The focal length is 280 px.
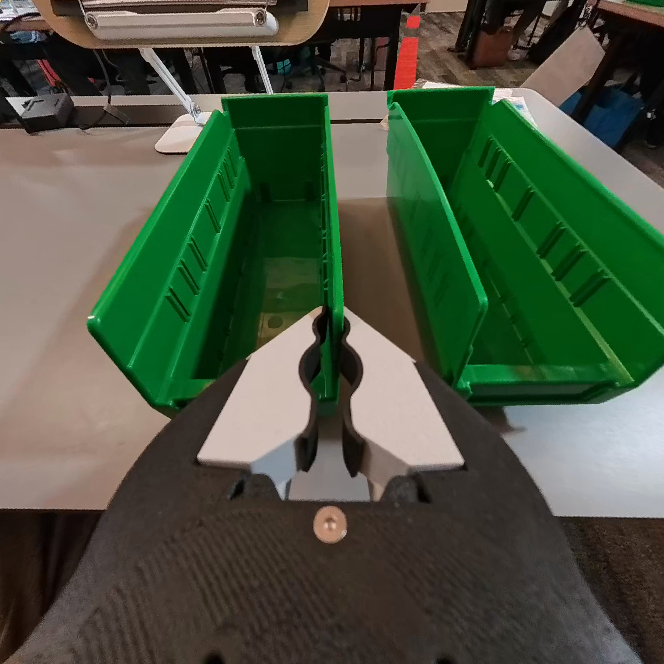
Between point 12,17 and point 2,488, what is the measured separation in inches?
89.06

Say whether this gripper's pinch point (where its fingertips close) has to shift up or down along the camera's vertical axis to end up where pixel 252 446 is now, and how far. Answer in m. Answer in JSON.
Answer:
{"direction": "down", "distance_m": 0.042}

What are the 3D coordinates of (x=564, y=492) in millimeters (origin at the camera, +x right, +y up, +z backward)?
(136, -94, -163)

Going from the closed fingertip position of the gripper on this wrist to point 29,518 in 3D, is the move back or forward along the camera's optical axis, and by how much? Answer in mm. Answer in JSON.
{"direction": "forward", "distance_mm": 128}

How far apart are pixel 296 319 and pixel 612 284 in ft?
0.678

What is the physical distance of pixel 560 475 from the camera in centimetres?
16.8

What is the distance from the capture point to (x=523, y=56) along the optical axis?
11.209 ft

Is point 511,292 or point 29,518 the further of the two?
point 29,518

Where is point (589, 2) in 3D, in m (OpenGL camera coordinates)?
(1.520, 1.945, -1.645)

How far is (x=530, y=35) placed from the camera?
11.900 feet

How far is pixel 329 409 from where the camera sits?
0.162m

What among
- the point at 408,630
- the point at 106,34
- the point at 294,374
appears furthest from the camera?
the point at 106,34

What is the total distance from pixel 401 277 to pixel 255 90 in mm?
2639

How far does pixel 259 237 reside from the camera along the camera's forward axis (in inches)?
12.06

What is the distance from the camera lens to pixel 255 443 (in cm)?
6.8

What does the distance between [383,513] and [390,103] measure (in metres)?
0.345

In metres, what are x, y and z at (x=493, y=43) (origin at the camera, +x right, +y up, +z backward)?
(1.787, 3.194, -3.080)

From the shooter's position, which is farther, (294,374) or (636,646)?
(636,646)

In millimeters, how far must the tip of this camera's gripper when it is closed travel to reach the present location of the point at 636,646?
1072

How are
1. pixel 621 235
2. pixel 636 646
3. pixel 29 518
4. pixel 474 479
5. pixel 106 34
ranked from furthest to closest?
pixel 636 646 → pixel 106 34 → pixel 29 518 → pixel 621 235 → pixel 474 479

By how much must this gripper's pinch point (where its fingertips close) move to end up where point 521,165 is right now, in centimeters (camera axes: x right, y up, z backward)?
(15.3, 12.0, -7.2)

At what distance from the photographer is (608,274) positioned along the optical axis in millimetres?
156

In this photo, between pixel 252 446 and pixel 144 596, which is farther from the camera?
pixel 252 446

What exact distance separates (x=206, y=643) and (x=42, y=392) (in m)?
0.258

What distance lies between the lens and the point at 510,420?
18.8 centimetres

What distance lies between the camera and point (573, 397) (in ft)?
0.531

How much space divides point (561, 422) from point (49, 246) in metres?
0.503
